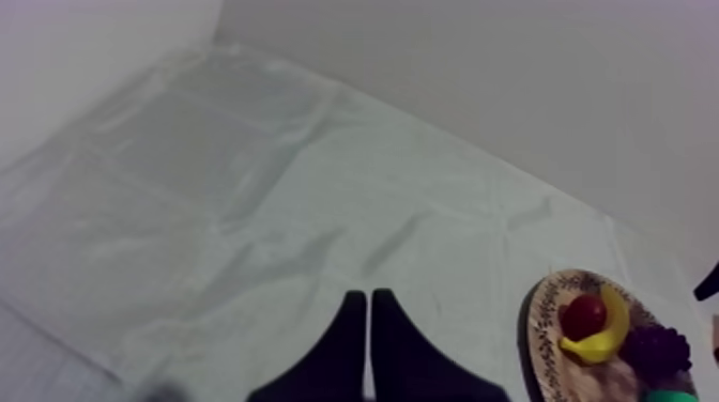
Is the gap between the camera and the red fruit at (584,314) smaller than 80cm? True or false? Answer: true
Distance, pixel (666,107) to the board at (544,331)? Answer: 49.6cm
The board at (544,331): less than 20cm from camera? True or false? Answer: false
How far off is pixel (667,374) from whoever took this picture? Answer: 35.7cm
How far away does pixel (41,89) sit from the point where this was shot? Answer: 33.8cm
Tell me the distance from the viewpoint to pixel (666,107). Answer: 56.2cm
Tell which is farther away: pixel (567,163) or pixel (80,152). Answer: pixel (567,163)
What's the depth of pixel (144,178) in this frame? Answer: 38.4cm
